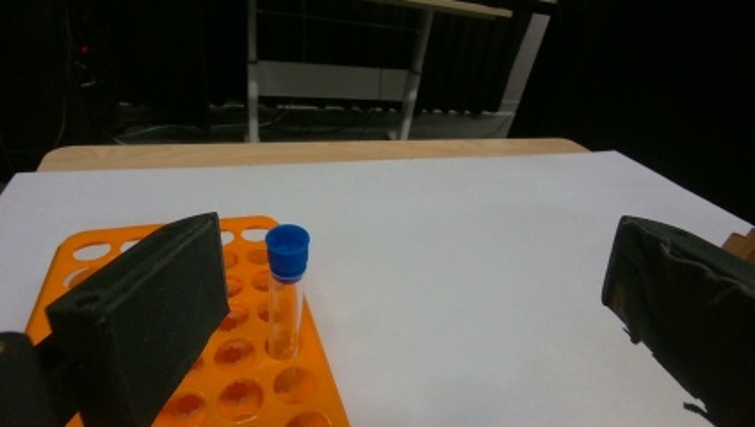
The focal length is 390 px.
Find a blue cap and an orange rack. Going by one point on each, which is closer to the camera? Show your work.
Blue cap: pixel (287, 239), depth ≈ 14.8 cm
Orange rack: pixel (244, 388), depth ≈ 17.0 cm
Compare the depths: 14.8 < 17.0
Answer: blue cap
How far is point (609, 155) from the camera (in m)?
0.638
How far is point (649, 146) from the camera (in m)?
1.101
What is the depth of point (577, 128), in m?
1.340
